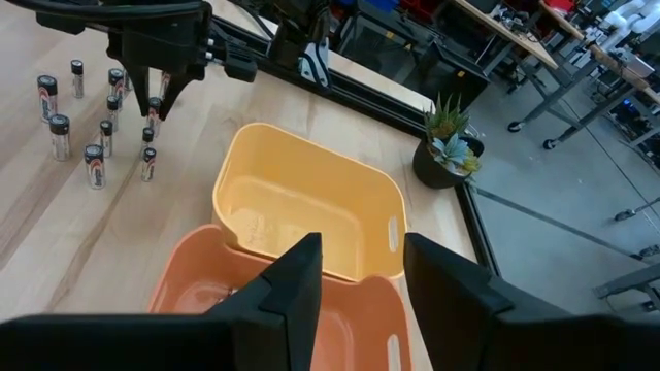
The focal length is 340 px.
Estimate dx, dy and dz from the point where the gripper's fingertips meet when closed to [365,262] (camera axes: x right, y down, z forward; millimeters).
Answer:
(29, 69, 285)

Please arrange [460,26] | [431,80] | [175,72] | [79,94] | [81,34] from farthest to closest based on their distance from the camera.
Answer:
[460,26] > [431,80] > [81,34] > [79,94] > [175,72]

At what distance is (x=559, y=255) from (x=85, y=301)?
2.724 metres

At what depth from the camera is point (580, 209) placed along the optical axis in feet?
9.578

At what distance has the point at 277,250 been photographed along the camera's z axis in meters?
0.360

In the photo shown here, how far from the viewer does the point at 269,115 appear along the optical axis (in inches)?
19.38

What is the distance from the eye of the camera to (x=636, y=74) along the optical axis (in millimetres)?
2842

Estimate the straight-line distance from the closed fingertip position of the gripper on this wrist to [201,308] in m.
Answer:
0.232

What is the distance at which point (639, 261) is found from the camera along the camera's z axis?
9.344ft

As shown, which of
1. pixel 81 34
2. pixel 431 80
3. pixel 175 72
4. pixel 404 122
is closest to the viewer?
pixel 175 72

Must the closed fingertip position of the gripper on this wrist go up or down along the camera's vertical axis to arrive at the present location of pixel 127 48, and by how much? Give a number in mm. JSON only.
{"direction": "up", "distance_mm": 129}

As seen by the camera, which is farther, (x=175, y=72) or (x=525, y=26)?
(x=525, y=26)

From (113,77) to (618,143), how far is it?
6.148 meters

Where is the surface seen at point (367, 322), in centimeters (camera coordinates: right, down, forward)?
(3.4, 12.8, 31.8)

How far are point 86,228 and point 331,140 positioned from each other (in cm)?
33.8

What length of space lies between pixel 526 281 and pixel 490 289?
2232 millimetres

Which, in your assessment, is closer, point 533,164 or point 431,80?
point 431,80

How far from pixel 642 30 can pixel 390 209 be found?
3.399 metres

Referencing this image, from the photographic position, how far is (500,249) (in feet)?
6.580

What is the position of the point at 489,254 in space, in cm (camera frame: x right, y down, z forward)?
(24.3, 10.2, 51.3)

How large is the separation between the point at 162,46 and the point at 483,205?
7.454 feet

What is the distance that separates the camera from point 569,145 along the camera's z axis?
3876mm

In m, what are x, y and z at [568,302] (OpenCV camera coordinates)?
(1.436, 0.693, 2.001)

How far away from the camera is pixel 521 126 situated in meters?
3.296

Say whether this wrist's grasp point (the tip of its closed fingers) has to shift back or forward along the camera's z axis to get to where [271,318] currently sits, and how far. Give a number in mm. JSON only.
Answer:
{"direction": "back", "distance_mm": 54}

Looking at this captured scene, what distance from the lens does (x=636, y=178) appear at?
4.034 meters

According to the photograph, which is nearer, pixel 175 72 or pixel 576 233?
pixel 175 72
